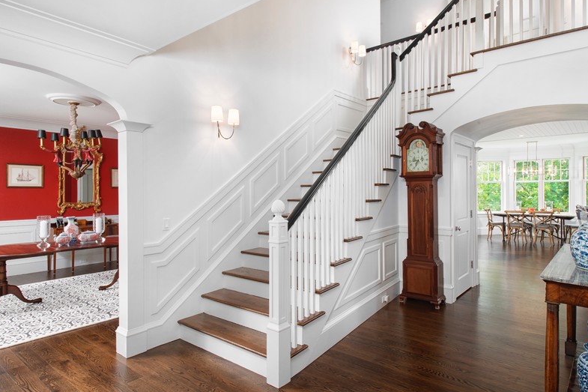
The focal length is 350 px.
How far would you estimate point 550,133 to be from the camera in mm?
8317

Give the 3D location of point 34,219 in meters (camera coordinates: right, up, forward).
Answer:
(-4.76, -0.43, 6.75)

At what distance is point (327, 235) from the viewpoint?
3.22m

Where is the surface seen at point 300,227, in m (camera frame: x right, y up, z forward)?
(0.06, -0.26, 2.86)

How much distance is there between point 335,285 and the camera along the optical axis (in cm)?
328

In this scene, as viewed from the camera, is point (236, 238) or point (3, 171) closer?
point (236, 238)

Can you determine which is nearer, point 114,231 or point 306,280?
point 306,280

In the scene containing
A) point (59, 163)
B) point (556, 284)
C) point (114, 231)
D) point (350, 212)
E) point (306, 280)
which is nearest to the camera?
point (556, 284)

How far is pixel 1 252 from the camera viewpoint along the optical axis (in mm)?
4579

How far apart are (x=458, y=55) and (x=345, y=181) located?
278 cm

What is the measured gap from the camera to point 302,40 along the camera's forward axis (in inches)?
201

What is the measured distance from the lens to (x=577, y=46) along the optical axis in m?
3.38

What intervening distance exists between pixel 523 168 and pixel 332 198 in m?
10.4

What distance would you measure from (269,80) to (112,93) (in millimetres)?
2022

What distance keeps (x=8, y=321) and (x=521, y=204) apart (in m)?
12.6

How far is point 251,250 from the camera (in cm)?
404

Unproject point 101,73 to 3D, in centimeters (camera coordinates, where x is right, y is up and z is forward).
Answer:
(-155, 99, 293)

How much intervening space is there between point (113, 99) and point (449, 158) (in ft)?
12.5

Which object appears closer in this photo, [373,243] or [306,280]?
[306,280]

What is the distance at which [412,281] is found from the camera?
4.28m

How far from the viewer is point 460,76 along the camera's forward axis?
424cm

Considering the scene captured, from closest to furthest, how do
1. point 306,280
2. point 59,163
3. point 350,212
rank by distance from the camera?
point 306,280 < point 350,212 < point 59,163

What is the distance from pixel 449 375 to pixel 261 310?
1616mm
